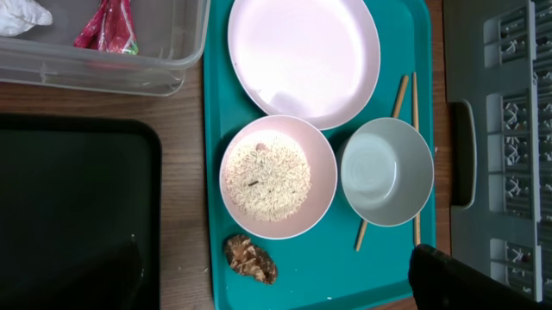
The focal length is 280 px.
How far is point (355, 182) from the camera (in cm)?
34.6
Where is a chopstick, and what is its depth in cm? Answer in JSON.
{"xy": [405, 77], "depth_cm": 37.8}
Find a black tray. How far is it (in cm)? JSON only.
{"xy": [81, 163], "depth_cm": 25.1}
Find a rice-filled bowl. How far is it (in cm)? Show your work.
Location: (279, 166)
Edge pixels: (278, 115), (278, 238)
Span in the image = 238 - 115 = 123 px
Real span ≈ 12.0 cm
Depth = focal length * real span / span in the image = 280 * 12.0 / 123 = 27.3 cm
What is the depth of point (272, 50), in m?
0.31
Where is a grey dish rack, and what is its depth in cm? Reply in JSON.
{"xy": [497, 29], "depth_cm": 35.0}
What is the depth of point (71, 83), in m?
0.24
